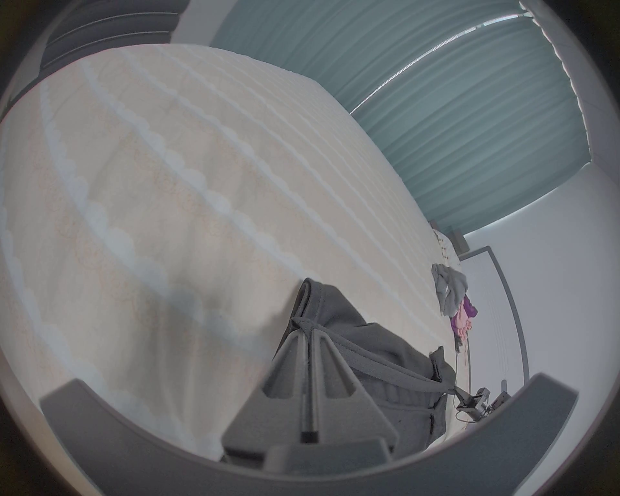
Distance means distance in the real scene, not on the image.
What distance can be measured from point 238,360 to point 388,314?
8.92 inches

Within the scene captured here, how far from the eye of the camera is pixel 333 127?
441 millimetres

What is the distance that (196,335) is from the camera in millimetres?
86

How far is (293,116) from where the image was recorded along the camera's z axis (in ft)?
0.958

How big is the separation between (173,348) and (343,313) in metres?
0.146

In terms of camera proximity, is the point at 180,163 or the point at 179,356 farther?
the point at 180,163

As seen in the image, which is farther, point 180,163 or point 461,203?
point 461,203

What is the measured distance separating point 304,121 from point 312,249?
0.313 meters

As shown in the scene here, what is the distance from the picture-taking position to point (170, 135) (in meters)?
0.112

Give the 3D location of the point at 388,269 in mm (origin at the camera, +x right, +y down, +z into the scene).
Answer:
(149, 39, 296)

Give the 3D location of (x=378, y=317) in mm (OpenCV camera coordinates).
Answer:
(97, 98, 218)

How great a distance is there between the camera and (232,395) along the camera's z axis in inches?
3.24

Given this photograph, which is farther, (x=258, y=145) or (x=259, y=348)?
(x=258, y=145)

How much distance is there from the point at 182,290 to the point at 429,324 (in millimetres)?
525

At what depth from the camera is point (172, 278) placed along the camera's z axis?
88 mm

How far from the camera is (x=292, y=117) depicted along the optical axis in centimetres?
28.6

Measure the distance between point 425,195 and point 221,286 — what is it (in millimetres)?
1855

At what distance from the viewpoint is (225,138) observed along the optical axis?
15.7 cm

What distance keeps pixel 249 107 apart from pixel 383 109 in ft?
4.549

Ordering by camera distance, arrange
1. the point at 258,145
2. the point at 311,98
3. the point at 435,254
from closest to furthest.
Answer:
the point at 258,145, the point at 311,98, the point at 435,254

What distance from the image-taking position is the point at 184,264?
0.096 m

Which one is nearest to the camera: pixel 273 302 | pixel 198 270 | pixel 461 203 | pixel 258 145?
pixel 198 270

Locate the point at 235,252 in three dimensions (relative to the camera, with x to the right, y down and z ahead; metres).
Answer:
(-0.058, 0.003, 0.125)
